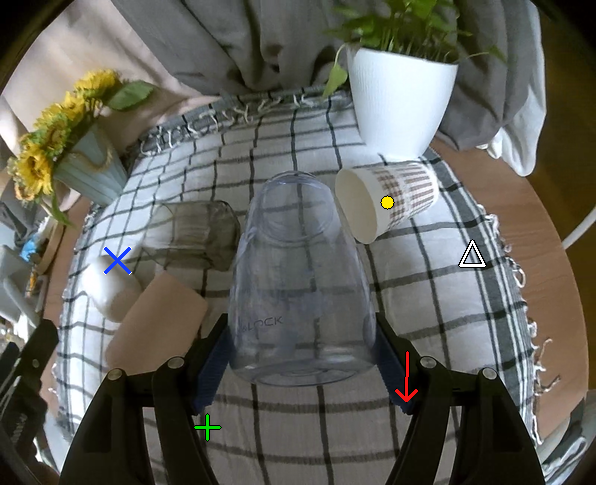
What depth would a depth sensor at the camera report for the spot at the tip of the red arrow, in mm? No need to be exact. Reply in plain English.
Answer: It's about 61 millimetres away.
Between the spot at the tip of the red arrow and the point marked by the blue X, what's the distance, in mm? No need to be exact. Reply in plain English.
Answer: That's roughly 309 millimetres.
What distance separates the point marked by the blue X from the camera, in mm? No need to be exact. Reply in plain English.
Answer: Somewhere near 217 millimetres.
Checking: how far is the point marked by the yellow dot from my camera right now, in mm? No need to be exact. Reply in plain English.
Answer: Looks like 178 millimetres.
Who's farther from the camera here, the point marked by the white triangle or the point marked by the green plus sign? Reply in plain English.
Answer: My answer is the point marked by the white triangle.
